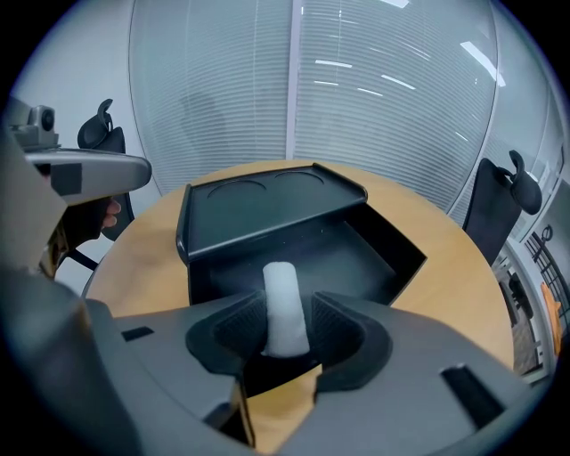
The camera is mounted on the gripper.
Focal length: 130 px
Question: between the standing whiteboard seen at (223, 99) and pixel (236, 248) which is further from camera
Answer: I can't see the standing whiteboard here.

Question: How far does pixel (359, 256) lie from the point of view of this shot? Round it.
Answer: 18 cm

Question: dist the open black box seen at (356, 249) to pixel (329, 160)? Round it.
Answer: 52 cm

